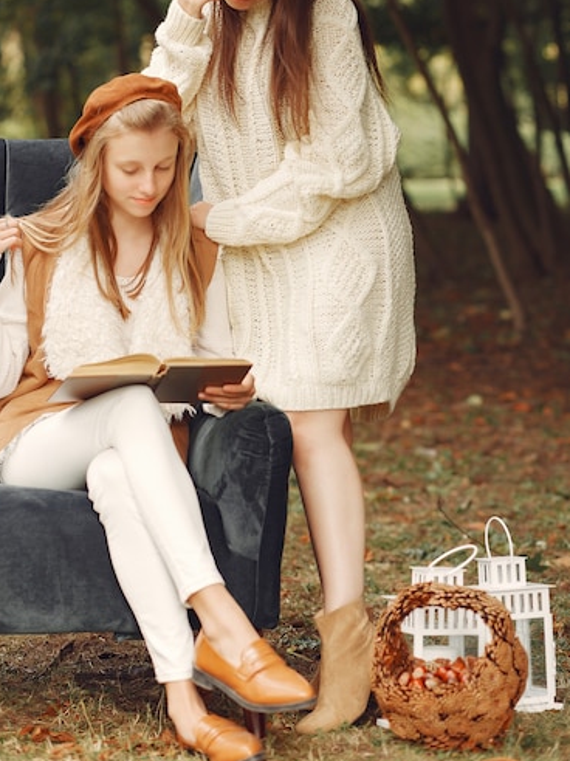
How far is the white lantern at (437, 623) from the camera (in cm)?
357.1
